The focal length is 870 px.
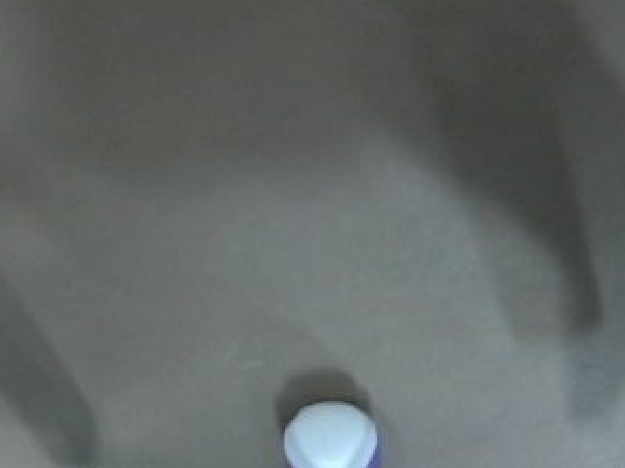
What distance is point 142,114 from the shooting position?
0.128 metres

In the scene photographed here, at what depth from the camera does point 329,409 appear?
0.175 m

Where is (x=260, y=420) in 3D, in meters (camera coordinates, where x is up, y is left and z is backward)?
(-0.038, 0.011, -0.182)

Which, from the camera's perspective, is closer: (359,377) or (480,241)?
(480,241)

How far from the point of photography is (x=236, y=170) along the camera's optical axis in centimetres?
13.6

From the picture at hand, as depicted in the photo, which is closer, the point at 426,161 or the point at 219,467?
the point at 426,161

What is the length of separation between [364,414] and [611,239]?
0.060 metres

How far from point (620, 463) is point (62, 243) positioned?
0.137 metres

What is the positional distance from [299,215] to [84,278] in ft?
0.127

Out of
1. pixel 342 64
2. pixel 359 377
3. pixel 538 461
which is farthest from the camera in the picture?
pixel 538 461

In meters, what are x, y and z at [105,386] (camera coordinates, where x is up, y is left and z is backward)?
(-0.030, 0.040, -0.171)

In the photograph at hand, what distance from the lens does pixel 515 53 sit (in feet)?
0.411

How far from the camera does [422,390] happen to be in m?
0.181

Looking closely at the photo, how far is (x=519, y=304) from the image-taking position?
164 mm

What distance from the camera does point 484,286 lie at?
0.160 meters

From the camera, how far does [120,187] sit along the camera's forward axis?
0.449 ft

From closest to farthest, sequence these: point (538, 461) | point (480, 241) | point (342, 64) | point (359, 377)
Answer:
point (342, 64) → point (480, 241) → point (359, 377) → point (538, 461)

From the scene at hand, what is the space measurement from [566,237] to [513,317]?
0.021 m

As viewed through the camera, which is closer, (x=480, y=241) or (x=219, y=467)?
(x=480, y=241)

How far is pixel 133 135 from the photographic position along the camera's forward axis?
0.130 metres

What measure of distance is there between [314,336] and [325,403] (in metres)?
0.019

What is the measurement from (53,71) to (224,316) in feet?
0.189

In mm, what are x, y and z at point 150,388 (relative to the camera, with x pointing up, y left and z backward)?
(-30, 32, -172)
